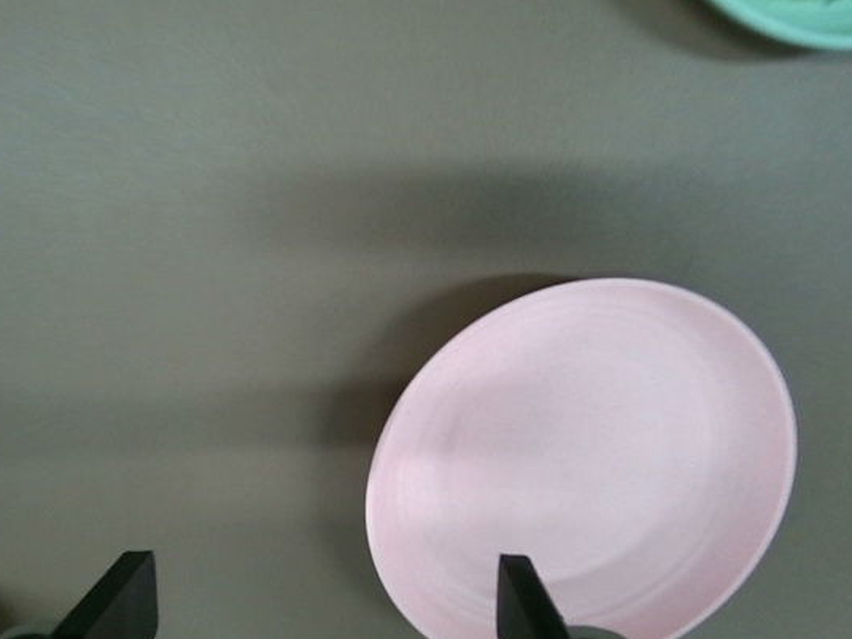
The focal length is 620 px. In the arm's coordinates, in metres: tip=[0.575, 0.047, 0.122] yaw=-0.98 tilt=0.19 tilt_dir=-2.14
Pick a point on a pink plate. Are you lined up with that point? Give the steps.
Pink plate: pixel (601, 433)
Going straight down, the gripper lands at: (321, 433)
Gap right in the image: about 0.128 m
Gap up in the image: about -0.004 m
Image right, in the arm's axes = (cos(yaw), sin(yaw)) = (cos(-0.98), sin(-0.98)) = (0.557, -0.830)
Image up, in the arm's axes = (-sin(yaw), cos(yaw)) = (0.830, 0.557)
Move = gap right * image right + gap up * image up = 0.128 * (0.557, -0.830) + (-0.004) * (0.830, 0.557) = (0.068, -0.108) m
Goal = tip + move = (0.575, 0.047) + (0.068, -0.108) = (0.643, -0.061) m
Distance to move = sqrt(0.068^2 + (-0.108)^2) = 0.128 m
Lined up (within 0.02 m)? 0.128 >= 0.02, so no
